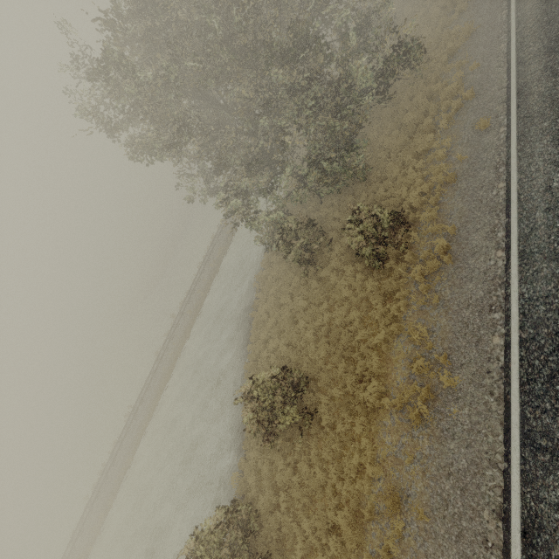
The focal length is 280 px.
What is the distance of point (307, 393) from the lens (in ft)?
40.4

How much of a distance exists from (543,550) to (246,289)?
20643 millimetres

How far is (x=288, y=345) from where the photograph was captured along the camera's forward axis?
52.2 feet

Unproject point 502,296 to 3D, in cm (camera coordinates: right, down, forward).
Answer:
(682, 52, 854)

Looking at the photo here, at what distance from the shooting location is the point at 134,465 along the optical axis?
25.7 meters

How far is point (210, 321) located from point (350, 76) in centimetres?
2198

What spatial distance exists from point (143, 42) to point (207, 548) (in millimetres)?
20228

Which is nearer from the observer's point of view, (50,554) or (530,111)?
(530,111)

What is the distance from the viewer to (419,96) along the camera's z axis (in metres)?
16.8

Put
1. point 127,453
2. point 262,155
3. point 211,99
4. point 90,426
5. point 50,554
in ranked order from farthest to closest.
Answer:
1. point 90,426
2. point 50,554
3. point 127,453
4. point 262,155
5. point 211,99

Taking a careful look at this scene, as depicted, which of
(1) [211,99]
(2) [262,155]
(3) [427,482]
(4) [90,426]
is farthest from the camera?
(4) [90,426]

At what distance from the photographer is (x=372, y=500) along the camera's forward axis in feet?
28.9

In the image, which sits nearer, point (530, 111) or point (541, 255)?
point (541, 255)

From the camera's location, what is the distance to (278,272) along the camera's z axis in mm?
20438

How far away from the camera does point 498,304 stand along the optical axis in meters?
8.55

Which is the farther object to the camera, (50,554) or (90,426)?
(90,426)

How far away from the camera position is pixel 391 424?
939 cm

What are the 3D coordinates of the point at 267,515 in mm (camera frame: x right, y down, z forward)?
(-473, 9470, 11203)

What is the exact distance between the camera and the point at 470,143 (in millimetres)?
12289
